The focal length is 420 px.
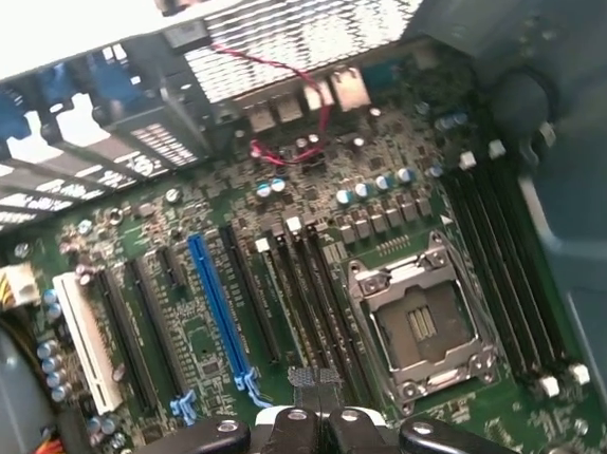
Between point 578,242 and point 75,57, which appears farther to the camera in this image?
point 578,242

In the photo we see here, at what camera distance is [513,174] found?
0.275 m

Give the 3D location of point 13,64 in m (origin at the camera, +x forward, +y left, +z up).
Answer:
(0.113, 0.081, 0.045)

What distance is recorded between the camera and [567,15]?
0.614ft

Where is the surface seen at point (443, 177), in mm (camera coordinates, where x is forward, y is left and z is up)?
(270, -90, 32)

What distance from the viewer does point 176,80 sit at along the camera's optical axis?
7.19 inches

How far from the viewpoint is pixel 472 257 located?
271 millimetres

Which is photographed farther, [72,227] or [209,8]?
[72,227]

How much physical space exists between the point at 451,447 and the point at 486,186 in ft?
0.723

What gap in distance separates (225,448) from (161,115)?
12.8 centimetres

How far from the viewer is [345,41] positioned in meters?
0.211

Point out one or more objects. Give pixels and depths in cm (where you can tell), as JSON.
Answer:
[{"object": "red wire", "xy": [325, 117]}, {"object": "empty CPU socket", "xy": [423, 328], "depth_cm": 26.8}]

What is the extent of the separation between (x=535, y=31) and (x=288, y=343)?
0.719 feet

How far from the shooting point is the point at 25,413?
0.777ft

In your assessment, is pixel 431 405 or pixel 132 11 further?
pixel 431 405

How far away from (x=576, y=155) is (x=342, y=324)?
162 millimetres

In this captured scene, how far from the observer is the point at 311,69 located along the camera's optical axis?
0.233 metres

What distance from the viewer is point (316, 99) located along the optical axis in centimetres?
24.2
